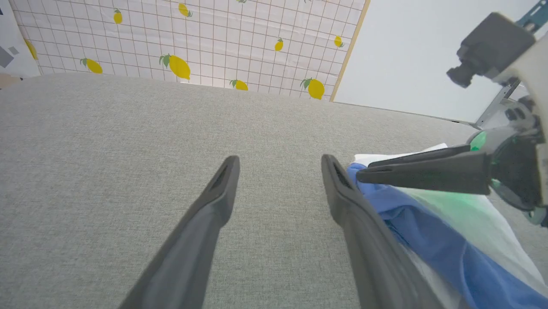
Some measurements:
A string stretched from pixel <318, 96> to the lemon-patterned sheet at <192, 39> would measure 0.578 meters.
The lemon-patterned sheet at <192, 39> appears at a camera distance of 0.795 meters.
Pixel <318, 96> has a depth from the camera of 0.977 meters.
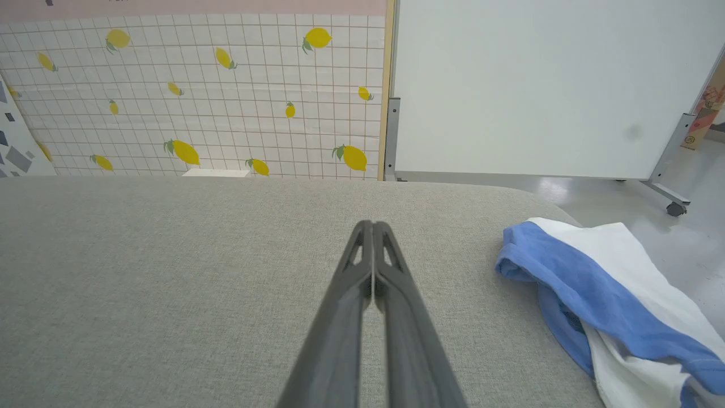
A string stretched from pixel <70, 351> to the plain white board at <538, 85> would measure 1.254 meters.
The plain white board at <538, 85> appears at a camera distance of 0.963 meters.
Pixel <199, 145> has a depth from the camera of 0.954 meters.
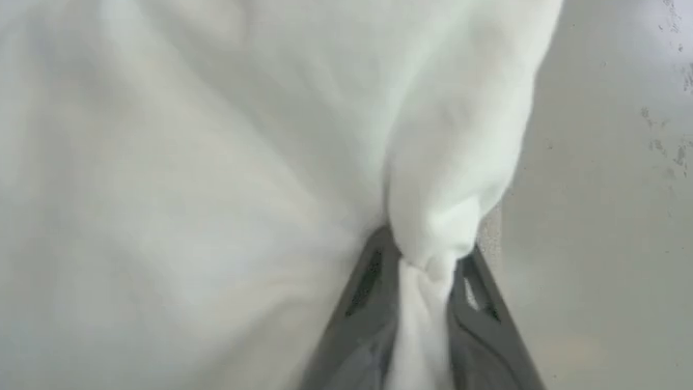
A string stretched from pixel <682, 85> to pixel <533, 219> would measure 0.475 meters.
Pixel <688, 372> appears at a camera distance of 0.849 meters.
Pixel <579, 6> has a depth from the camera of 0.799 meters.
